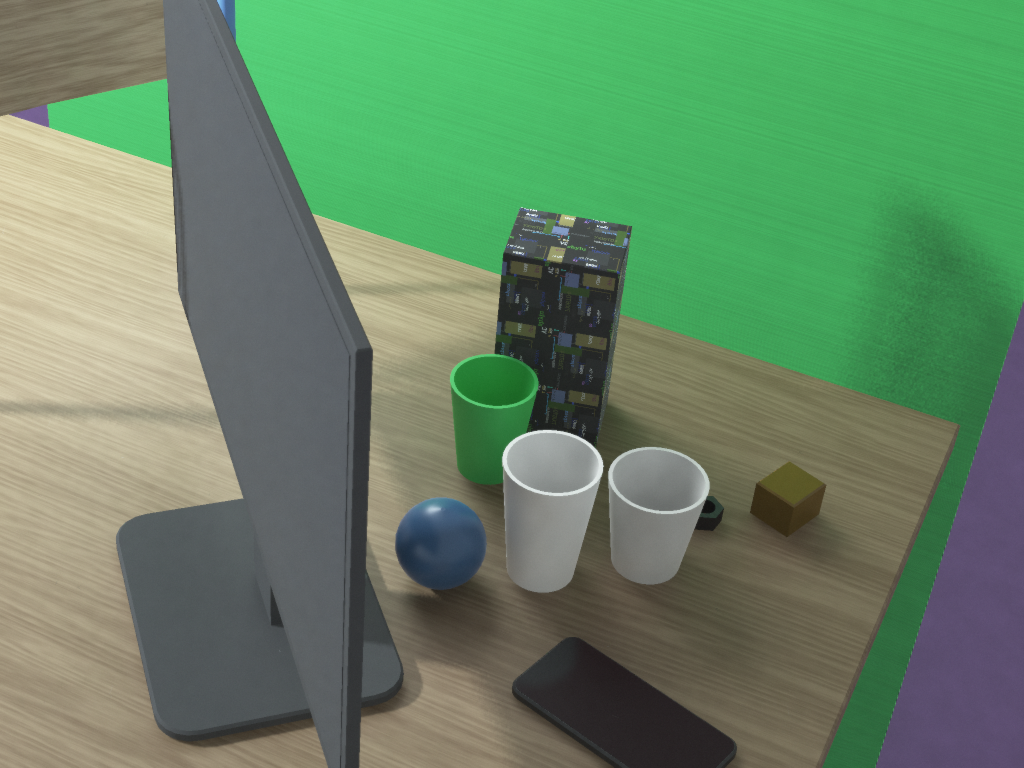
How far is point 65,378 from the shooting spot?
55.25 inches

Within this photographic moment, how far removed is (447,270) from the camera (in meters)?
1.573

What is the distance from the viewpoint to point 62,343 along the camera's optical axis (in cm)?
144.1

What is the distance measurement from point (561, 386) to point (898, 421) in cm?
30.6

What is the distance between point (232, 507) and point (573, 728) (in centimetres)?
32.1

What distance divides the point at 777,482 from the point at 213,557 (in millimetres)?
434

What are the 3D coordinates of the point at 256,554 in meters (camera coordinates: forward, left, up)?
(1.206, 0.182, -0.121)

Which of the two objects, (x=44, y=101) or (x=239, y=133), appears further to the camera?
(x=44, y=101)

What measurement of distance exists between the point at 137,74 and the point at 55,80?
0.217 feet

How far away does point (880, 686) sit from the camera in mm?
1923

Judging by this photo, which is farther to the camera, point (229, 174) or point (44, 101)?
point (44, 101)

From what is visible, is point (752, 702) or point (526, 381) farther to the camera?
point (526, 381)

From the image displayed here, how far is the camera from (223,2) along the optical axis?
134.0cm

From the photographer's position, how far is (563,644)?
1.197 m

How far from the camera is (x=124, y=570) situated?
1.220 metres

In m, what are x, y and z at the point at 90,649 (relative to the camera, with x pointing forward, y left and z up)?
(1.170, 0.291, -0.183)

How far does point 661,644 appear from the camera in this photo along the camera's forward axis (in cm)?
121.6
